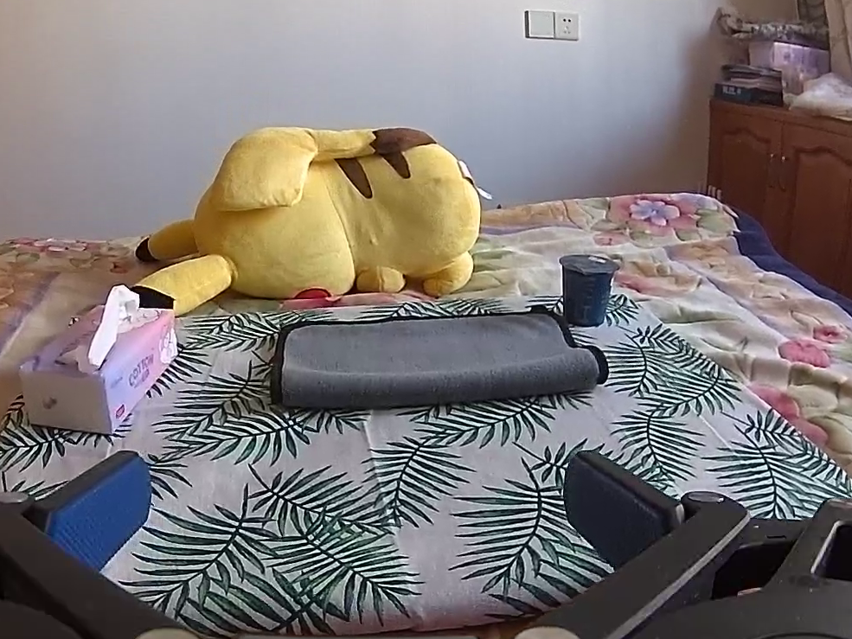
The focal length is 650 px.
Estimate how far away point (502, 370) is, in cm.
52.8
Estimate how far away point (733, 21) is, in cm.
162.9
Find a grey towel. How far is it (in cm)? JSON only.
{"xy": [432, 358], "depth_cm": 57.3}
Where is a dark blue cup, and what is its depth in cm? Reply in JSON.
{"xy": [587, 288], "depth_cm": 65.2}
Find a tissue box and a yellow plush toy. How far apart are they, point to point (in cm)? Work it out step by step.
Tissue box: at (104, 379), depth: about 46.3 cm
Yellow plush toy: at (346, 226), depth: about 81.4 cm
Gap across the image: about 23.6 cm
Depth gap = 81.4 - 46.3 = 35.1 cm
Straight-line distance = sqrt(gap across the image^2 + depth gap^2) = sqrt(23.6^2 + 35.1^2) = 42.3 cm
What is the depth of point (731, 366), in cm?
60.3
